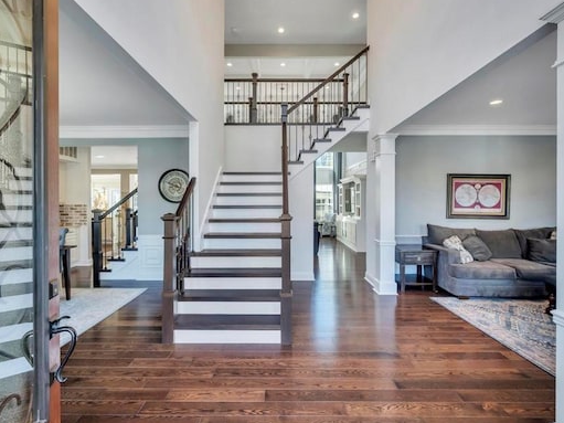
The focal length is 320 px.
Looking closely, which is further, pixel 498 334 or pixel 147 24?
pixel 498 334

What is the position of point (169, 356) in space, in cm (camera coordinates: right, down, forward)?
(-99, 126, 285)

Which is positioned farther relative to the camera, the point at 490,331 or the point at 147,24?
the point at 490,331

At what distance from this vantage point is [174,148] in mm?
5607

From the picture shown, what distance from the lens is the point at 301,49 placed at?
25.9ft

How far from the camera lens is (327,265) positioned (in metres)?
6.96

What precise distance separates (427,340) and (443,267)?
1.97 m

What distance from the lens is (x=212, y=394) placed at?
2308 millimetres

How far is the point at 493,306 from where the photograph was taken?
421 centimetres

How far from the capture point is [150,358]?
282 cm

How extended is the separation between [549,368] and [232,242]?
3441 millimetres

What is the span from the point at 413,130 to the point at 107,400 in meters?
5.21

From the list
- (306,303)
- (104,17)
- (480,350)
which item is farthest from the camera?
(306,303)

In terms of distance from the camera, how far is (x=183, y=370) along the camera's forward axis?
8.60 ft

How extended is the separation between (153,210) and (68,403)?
377 centimetres

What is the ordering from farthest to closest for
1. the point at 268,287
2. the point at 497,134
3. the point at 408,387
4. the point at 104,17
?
the point at 497,134
the point at 268,287
the point at 408,387
the point at 104,17

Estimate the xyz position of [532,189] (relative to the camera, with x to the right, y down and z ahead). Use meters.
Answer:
(4.37, -0.39, 5.65)

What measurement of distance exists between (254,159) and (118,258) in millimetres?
2995

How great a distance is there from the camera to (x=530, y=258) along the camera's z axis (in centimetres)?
513

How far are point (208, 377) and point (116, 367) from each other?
2.65ft

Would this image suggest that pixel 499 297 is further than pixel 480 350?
Yes

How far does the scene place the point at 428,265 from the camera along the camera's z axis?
506cm

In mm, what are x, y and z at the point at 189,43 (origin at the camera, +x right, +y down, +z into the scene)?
(-1038, -1879, 3557)
